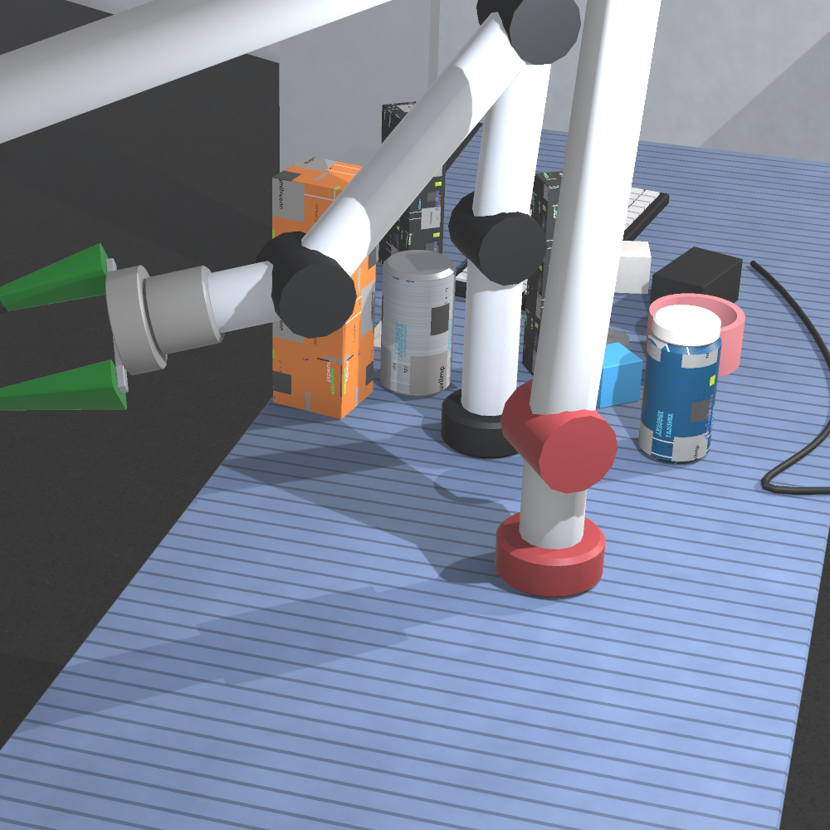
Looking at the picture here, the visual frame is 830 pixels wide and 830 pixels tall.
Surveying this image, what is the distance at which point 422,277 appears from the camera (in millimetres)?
1711

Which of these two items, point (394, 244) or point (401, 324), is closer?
point (401, 324)

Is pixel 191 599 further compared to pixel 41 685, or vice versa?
pixel 41 685

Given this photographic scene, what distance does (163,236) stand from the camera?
4514mm

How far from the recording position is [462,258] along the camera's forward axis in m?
2.06

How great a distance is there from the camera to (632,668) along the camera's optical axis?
139.2cm

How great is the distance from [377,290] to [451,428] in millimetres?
352

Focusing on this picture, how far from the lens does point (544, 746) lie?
1.31m

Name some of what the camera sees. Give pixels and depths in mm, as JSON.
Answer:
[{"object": "block", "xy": [633, 268], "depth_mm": 1980}]

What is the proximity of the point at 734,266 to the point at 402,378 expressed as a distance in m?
0.41

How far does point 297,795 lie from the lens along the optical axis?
125.3cm

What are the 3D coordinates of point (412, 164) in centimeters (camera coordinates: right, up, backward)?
(-0.2, 19.2, -147.7)

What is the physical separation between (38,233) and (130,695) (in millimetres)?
3296

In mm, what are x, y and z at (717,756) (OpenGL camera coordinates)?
(205, -231, -1303)

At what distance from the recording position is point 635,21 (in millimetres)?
1291

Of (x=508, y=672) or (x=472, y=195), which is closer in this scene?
(x=508, y=672)

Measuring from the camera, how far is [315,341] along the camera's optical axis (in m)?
1.70

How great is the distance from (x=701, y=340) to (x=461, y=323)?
361 mm
